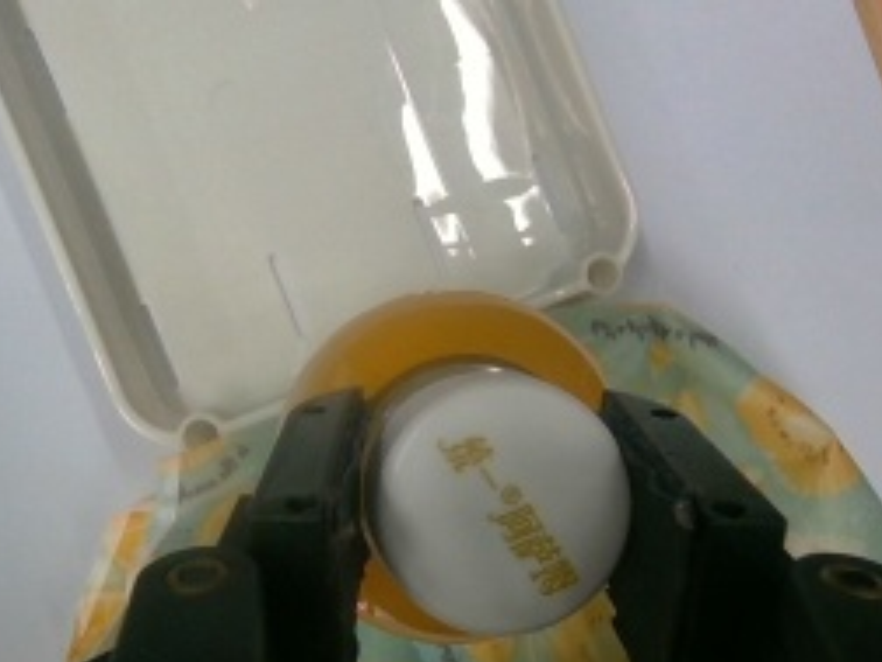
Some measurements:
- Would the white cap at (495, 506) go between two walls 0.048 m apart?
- yes
